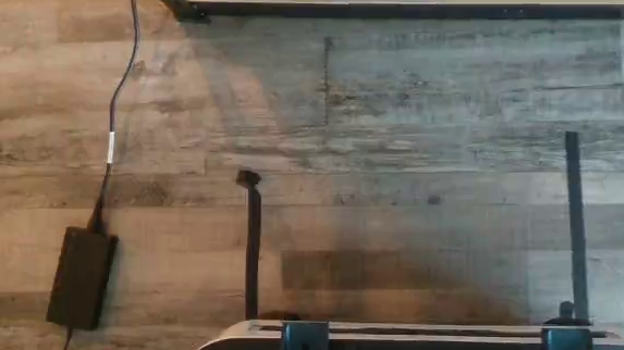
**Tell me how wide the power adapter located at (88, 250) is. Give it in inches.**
3.1 in

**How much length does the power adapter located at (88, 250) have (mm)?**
145 mm

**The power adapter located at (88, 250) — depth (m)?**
0.954 m

